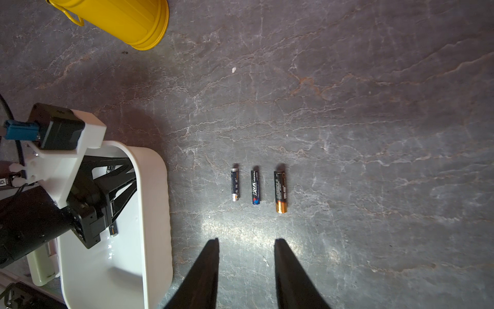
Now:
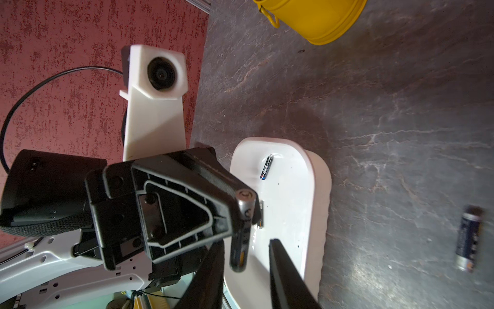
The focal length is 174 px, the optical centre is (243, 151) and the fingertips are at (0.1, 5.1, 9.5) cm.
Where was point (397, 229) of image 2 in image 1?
[209, 190]
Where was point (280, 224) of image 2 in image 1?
[134, 223]
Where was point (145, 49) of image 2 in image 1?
out of view
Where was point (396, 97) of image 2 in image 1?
[196, 99]
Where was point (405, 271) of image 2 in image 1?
[216, 215]
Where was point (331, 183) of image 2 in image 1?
[166, 171]
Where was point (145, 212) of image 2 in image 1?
out of view
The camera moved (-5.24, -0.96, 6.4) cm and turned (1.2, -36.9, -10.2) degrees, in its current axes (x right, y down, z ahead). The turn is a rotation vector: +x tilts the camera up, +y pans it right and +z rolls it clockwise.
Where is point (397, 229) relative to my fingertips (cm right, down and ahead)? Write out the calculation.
In image 1: (209, 190)
Lens distortion: small
Without the rotation = (209, 190) rotated by (-1.2, 36.9, 10.2) degrees = (319, 201)
Disparity in x = 319 - 397 = -78 px
Pixels from centre = 319 - 243 = 76 px
Depth = (focal length · move right - pixels from centre · move ahead) / disparity = (174 · (-5.24) - 76 · 6.4) / (-78) = (-911.76 - 486.4) / (-78) = -1398.16 / (-78) = 17.9 cm
Right of the camera ≈ 16.0 cm
Down from the camera ≈ 7.5 cm
From the fingertips = (right, down, depth) - fingertips = (16.0, 7.5, 17.9) - (0.1, 5.1, 9.5) = (15.9, 2.4, 8.4) cm
Is that point where the fingertips would close? no
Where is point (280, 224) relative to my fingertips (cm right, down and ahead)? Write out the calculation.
In image 1: (134, 223)
Lens distortion: small
Without the rotation = (134, 223) rotated by (-1.2, 36.9, 10.2) degrees = (248, 207)
Disparity in x = 248 - 280 = -32 px
Pixels from centre = 248 - 243 = 5 px
Depth = (focal length · move right - pixels from centre · move ahead) / disparity = (174 · (-5.24) - 5 · 6.4) / (-32) = (-911.76 - 32) / (-32) = -943.76 / (-32) = 29.5 cm
Right of the camera ≈ 6.3 cm
Down from the camera ≈ 11.6 cm
From the fingertips = (right, down, depth) - fingertips = (6.3, 11.6, 29.5) - (0.1, 5.1, 9.5) = (6.2, 6.5, 20.0) cm
Is that point where the fingertips would close? no
